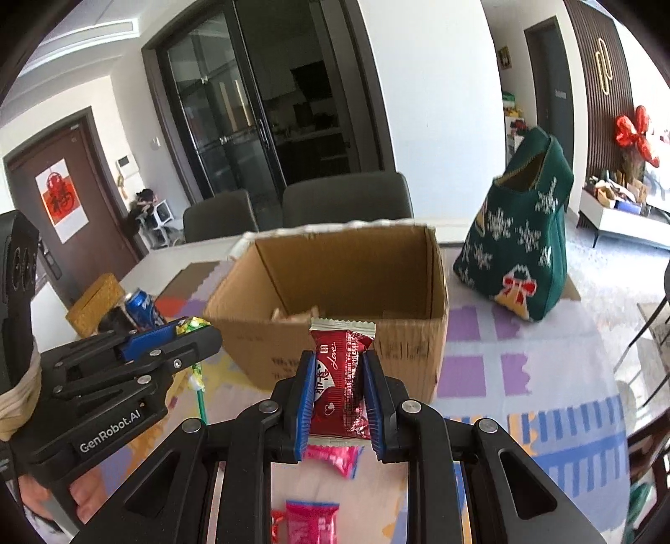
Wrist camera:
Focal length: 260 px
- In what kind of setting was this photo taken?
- The photo was taken indoors, in a room with a table covered by a colourful patterned cloth.
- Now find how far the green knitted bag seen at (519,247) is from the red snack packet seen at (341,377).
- 29.0 cm
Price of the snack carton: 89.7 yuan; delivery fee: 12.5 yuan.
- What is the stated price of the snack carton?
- The stated price of the snack carton is 89.7 yuan.
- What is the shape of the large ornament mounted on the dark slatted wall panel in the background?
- The ornament is shaped like a paper clip.
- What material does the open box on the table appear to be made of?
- The open box appears to be made of brown cardboard.
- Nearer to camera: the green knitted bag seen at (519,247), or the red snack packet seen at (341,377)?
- the red snack packet
